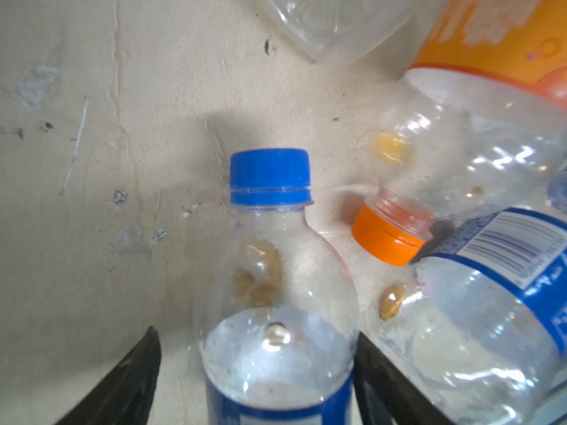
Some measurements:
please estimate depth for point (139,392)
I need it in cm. Roughly 7.4 cm
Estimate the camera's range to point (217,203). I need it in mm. Roughly 113 mm
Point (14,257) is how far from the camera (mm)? Roughly 87 mm
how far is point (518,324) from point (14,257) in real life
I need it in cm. Roughly 20.1 cm
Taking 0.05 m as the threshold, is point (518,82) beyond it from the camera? Yes
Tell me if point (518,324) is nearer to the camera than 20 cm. Yes
